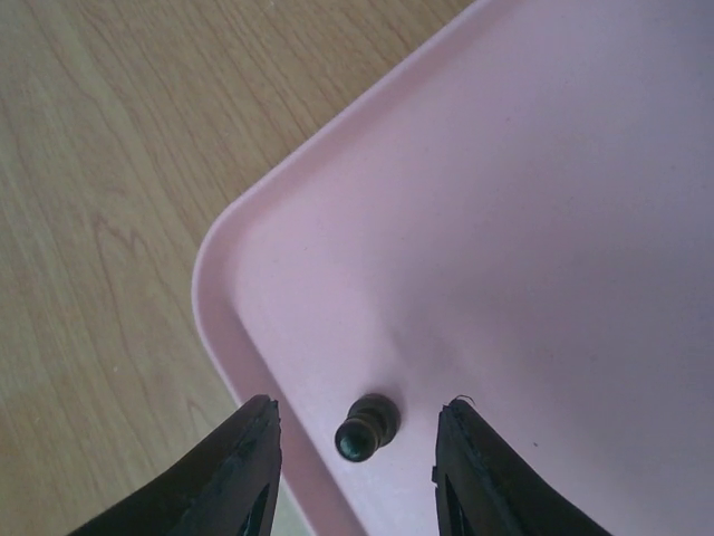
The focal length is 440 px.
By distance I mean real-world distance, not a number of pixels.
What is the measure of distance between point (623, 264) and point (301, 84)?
0.119 m

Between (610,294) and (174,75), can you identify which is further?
(174,75)

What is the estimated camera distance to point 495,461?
0.064 meters

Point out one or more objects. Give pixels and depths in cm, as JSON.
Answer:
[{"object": "pink tray", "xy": [558, 168], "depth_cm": 12.7}]

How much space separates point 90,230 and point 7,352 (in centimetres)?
6.6

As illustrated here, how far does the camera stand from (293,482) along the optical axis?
13.4 centimetres

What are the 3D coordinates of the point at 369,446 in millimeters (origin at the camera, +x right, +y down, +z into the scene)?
(3, 46, 113)

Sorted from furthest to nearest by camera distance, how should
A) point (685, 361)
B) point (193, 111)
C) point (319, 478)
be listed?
point (193, 111), point (319, 478), point (685, 361)

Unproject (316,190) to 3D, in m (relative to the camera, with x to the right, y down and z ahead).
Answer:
(-0.014, -0.026, 0.148)

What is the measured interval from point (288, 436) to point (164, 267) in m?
0.079

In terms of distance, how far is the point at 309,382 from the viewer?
144 millimetres

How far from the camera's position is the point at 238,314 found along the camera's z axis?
0.501 ft

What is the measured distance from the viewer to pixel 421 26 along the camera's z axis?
0.145 metres

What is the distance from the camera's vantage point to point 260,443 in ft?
0.252

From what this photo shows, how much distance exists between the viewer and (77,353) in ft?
0.574

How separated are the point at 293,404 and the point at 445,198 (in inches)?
3.28

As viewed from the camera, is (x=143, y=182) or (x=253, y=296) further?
(x=143, y=182)

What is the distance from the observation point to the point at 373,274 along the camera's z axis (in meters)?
0.140
